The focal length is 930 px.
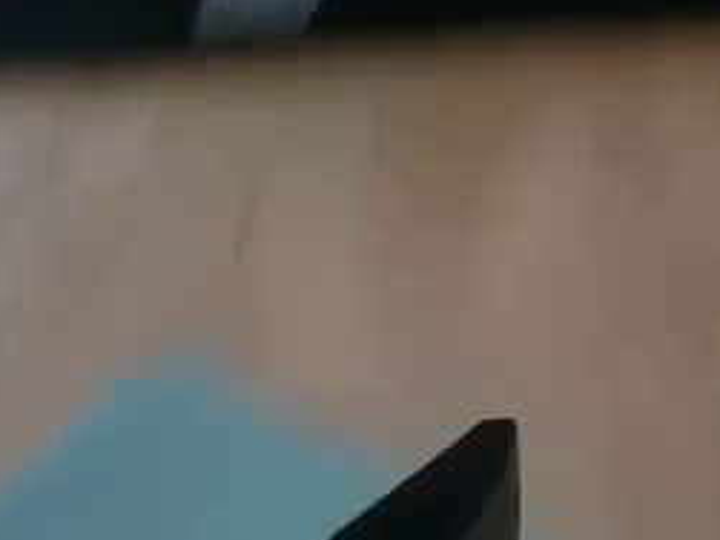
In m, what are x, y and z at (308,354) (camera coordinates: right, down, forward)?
(-0.015, 0.027, 0.309)

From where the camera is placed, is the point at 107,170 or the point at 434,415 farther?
the point at 107,170

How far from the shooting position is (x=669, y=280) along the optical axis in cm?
30.3

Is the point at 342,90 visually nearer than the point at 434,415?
No

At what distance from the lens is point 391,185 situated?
1.165 ft

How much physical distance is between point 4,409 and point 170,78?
0.161 meters

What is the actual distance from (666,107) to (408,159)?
0.345 feet

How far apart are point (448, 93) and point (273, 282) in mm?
114

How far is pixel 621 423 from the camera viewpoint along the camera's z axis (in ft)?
0.888

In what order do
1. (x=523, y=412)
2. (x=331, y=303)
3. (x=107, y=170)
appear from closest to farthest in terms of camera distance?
(x=523, y=412) < (x=331, y=303) < (x=107, y=170)

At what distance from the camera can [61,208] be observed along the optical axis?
37.5 centimetres

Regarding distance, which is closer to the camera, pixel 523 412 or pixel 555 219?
pixel 523 412

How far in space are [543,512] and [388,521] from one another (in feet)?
0.623

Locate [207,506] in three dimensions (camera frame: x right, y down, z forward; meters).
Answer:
(-0.042, 0.068, 0.279)

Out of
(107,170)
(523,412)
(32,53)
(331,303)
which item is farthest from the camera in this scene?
(32,53)

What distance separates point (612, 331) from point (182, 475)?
0.451 feet

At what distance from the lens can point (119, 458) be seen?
0.973 ft

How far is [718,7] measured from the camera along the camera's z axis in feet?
1.292

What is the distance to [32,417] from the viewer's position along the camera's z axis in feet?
1.026

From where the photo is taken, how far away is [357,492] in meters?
0.273

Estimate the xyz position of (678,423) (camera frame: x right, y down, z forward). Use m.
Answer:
(0.095, 0.046, 0.267)

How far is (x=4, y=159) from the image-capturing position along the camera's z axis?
39.9cm

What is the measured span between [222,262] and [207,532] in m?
0.103
